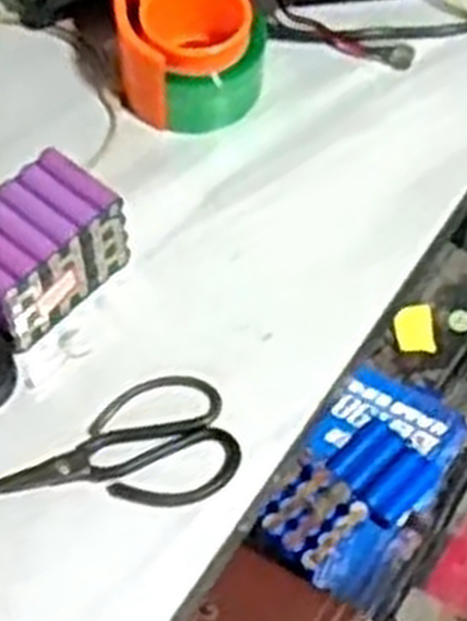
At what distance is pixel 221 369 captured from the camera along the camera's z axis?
77.4cm

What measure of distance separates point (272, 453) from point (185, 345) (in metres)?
0.094

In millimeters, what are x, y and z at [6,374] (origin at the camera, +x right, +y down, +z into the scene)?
(-150, 42, 769)

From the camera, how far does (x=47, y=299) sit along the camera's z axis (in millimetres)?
766

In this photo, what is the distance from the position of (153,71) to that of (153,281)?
0.508ft

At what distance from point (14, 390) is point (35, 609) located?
157 millimetres

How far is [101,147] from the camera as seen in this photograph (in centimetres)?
88.1

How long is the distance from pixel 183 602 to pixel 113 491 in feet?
0.274

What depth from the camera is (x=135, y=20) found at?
860 millimetres

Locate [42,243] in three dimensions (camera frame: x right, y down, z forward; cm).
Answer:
(-12.2, -4.2, 75.0)

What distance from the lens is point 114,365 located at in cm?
77.3

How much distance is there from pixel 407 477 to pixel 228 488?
0.870 ft

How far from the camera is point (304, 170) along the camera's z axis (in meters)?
0.879

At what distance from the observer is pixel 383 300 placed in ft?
2.701

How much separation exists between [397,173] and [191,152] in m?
0.153

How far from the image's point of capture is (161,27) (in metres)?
0.861

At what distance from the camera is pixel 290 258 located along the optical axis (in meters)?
0.826

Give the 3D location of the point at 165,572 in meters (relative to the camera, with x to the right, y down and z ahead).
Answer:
(-0.041, 0.160, 0.701)
